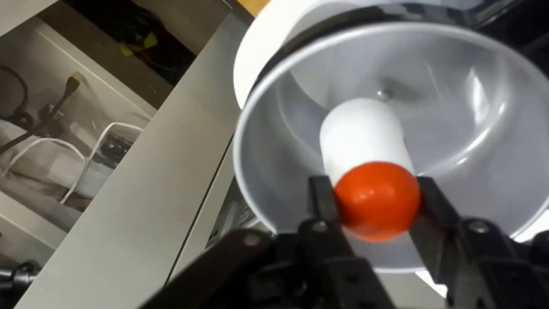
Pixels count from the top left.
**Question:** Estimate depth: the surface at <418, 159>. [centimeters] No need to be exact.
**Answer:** 24

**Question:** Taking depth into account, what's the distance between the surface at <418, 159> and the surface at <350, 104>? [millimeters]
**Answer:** 76

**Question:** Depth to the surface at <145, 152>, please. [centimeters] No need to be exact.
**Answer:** 59

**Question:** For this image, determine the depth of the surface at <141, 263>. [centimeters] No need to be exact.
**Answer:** 51

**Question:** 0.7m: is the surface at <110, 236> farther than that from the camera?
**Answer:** No

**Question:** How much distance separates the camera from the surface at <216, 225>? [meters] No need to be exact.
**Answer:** 0.62

